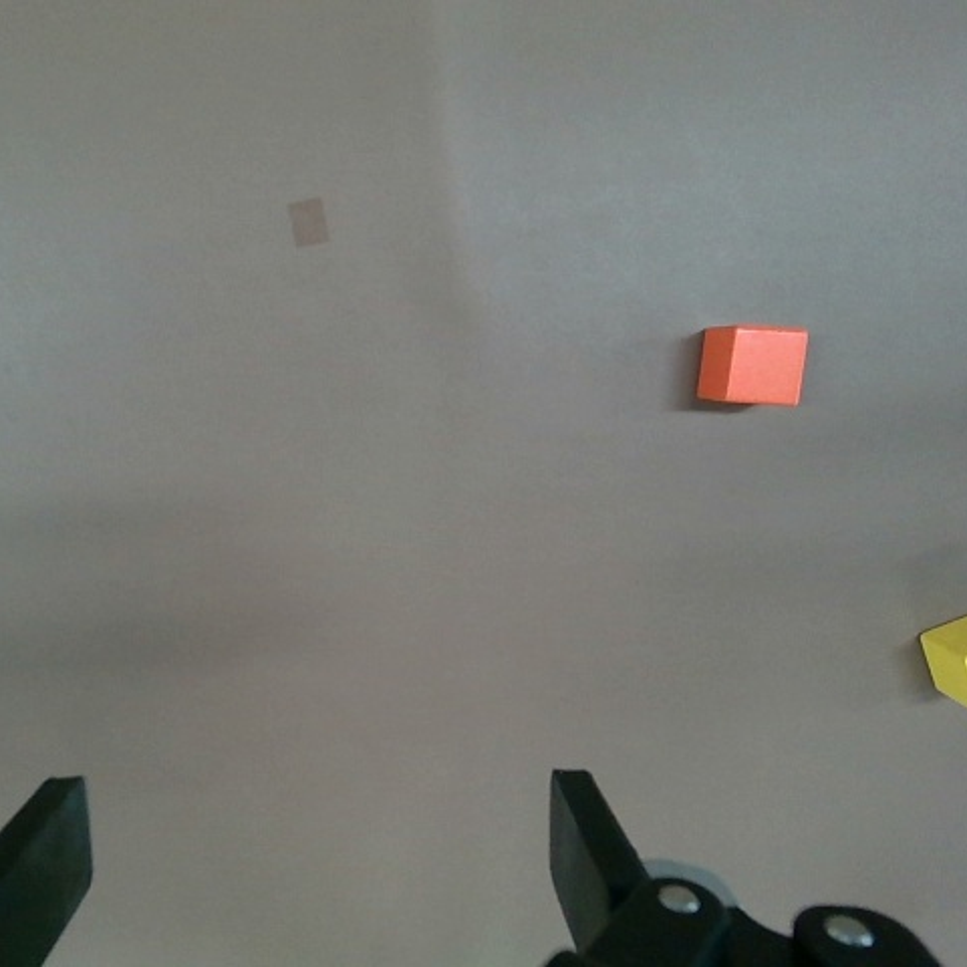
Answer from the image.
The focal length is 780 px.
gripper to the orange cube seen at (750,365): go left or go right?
Right, that's it.

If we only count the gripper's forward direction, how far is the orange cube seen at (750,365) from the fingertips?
That'd be 349 millimeters.

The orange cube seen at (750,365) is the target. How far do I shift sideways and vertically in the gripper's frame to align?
Go 253 millimeters to the right and 114 millimeters up.

